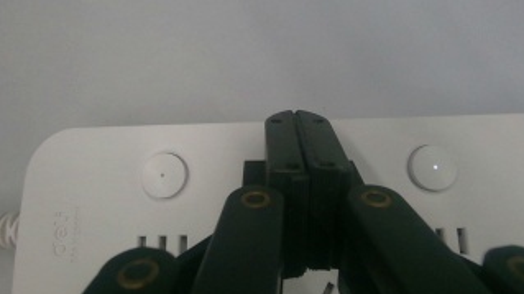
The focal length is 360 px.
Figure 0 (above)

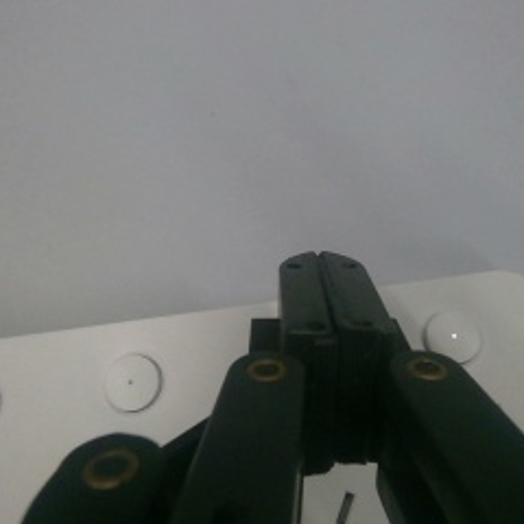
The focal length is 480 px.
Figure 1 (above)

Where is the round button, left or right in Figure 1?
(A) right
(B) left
(B)
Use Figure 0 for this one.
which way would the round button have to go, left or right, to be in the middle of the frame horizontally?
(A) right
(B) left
(B)
